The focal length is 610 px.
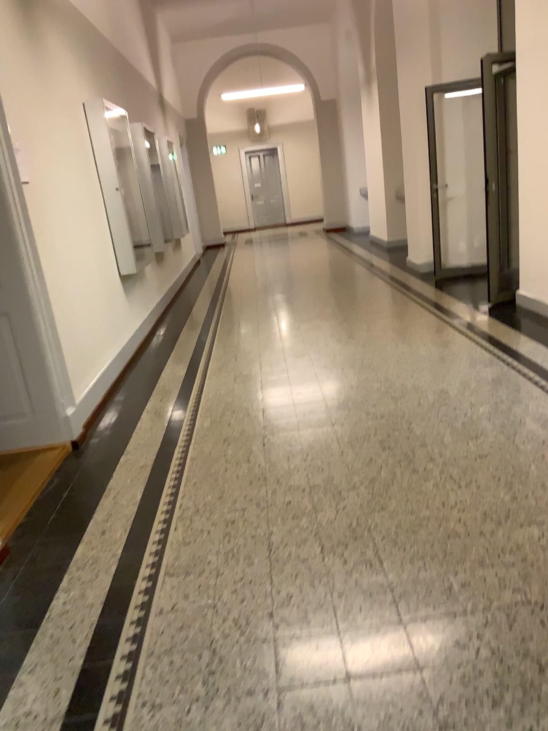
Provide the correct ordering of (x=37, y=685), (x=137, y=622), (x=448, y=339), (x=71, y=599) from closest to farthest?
1. (x=37, y=685)
2. (x=137, y=622)
3. (x=71, y=599)
4. (x=448, y=339)

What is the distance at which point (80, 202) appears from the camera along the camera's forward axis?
467cm

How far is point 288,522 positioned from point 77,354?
7.53ft

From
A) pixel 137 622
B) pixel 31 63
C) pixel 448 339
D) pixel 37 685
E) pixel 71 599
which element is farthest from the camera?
pixel 448 339

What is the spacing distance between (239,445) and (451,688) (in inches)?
74.2

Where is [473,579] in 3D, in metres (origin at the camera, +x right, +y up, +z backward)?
(0.67, -0.72, -2.04)

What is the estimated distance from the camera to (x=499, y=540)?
87.9 inches

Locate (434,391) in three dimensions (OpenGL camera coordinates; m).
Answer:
(0.98, -0.17, -3.75)

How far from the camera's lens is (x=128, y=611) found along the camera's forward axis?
2111mm

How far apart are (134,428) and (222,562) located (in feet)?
5.46

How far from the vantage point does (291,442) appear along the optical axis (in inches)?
130

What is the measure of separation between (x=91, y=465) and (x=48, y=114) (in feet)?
8.17

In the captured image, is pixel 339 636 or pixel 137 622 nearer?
pixel 339 636

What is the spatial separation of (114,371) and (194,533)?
2.35 metres

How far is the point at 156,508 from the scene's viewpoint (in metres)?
2.79

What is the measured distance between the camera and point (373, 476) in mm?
2812

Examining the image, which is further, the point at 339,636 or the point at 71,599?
the point at 71,599

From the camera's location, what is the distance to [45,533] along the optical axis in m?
2.67

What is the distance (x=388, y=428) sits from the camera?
10.9ft

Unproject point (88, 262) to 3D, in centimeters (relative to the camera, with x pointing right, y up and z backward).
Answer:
(-143, 77, -468)

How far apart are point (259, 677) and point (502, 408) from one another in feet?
7.18

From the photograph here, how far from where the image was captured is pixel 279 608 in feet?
6.64
